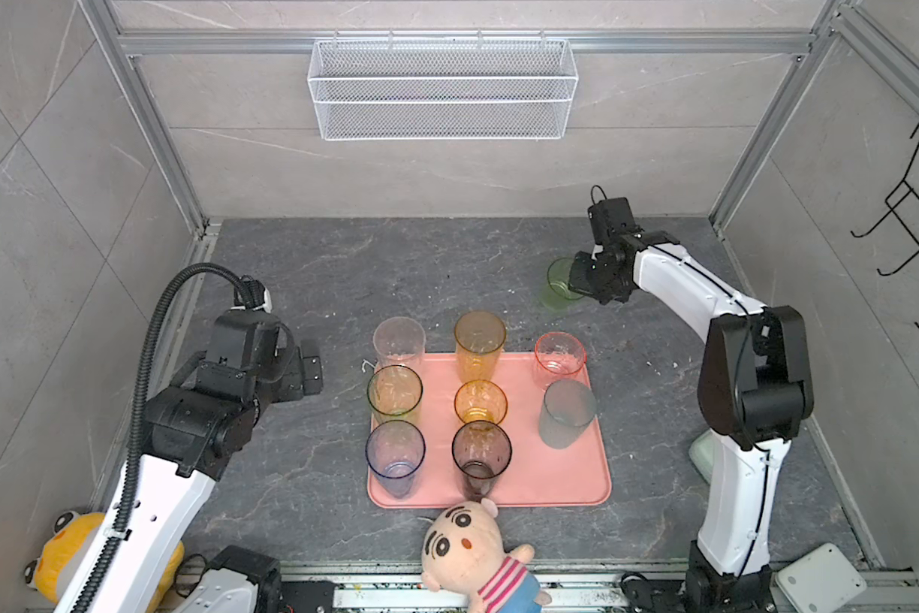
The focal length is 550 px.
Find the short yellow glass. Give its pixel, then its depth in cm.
(477, 399), 91.0 cm
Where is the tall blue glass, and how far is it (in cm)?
(397, 459), 85.5 cm
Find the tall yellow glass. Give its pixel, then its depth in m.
(478, 350), 0.854 m
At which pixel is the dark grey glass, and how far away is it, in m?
(480, 460), 0.870 m
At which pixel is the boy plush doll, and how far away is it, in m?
(465, 539), 0.725 m
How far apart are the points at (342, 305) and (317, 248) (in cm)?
16.9
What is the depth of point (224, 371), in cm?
52.2
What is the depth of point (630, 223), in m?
0.821
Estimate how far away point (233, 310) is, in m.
0.549
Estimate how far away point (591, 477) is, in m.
0.866
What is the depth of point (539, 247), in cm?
118.8
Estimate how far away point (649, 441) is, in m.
0.911
